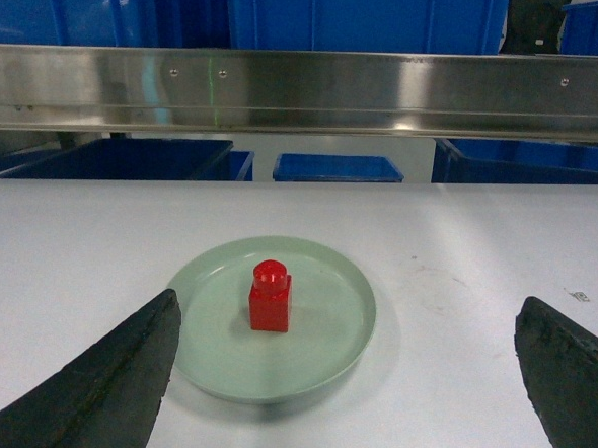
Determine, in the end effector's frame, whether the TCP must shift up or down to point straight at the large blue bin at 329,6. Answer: up
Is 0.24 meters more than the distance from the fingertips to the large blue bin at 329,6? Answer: No.
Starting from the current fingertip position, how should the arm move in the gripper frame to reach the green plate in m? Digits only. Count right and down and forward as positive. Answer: -0.06, 0.18, 0.13
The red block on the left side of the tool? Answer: Yes.
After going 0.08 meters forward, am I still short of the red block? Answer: Yes.
